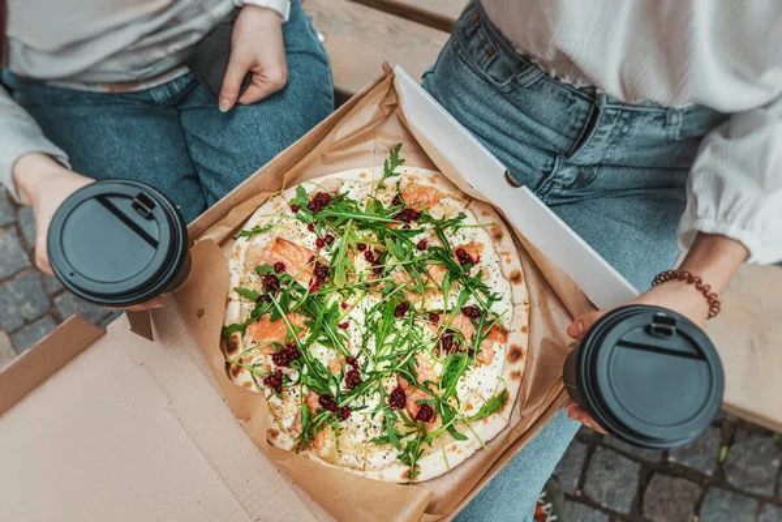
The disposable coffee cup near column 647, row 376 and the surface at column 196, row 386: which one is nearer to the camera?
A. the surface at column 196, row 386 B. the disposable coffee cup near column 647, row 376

B

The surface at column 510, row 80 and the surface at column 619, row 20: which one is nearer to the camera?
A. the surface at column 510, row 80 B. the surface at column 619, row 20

B

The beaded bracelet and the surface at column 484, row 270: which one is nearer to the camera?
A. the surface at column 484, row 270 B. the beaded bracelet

B

